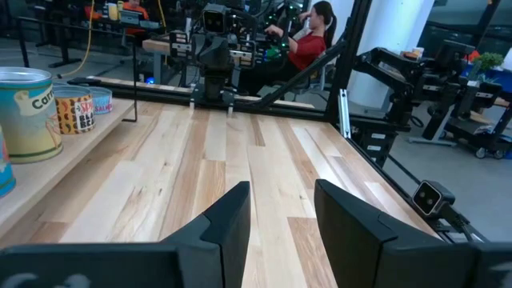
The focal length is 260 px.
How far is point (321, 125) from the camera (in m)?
0.78
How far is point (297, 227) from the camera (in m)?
0.35
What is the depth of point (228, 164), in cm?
47.9
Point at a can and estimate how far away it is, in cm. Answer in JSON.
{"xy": [29, 122], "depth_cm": 29.6}
